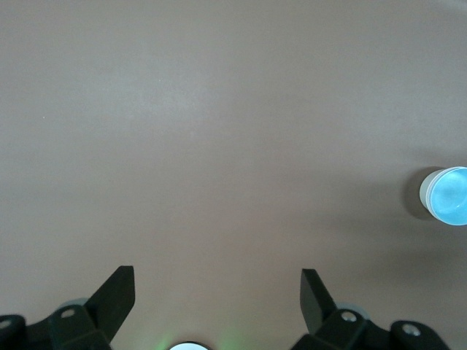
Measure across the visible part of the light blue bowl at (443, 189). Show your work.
Real size ≈ 10.7 cm
Edge pixels: (443, 170), (443, 222)
Size in pixels = 222 - 170 = 52 px
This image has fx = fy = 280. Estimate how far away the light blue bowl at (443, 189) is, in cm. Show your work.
Depth = focal length * real size / size in pixels = 280 * 10.7 / 52 = 57.6 cm
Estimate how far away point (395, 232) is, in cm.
63.6
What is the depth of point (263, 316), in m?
0.683
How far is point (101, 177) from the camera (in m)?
0.660
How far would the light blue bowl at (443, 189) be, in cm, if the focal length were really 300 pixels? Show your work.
Depth = focal length * real size / size in pixels = 300 * 10.7 / 52 = 61.7 cm
